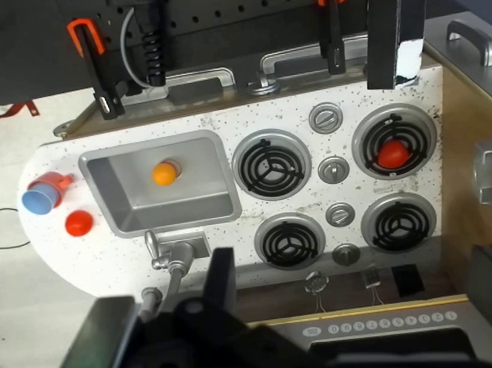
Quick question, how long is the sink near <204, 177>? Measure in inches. 10 in.
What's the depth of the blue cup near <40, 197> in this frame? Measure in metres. It's 0.70 m away.
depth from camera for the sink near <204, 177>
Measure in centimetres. That's 81 cm.
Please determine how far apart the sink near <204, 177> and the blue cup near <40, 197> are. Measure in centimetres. Straight line: 27 cm.
